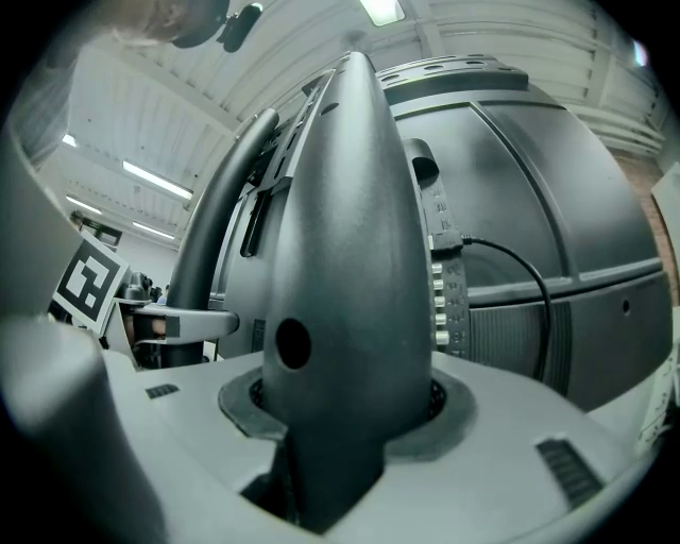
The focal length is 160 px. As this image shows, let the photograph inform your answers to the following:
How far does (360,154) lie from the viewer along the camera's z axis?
0.249 feet

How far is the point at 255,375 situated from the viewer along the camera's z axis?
67 mm

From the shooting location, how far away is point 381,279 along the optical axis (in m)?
0.061

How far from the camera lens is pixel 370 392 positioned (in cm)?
5.2

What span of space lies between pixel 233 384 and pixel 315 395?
3.9cm

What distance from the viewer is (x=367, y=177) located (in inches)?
2.88

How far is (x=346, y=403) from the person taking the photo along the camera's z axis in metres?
0.052

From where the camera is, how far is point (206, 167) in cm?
153.6

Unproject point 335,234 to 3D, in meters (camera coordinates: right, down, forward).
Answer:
(-0.003, -0.015, 0.069)

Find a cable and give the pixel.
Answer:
(531,269)

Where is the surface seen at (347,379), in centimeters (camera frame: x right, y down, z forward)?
(0.2, 4.2, 5.3)

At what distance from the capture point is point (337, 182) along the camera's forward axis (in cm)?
7.4
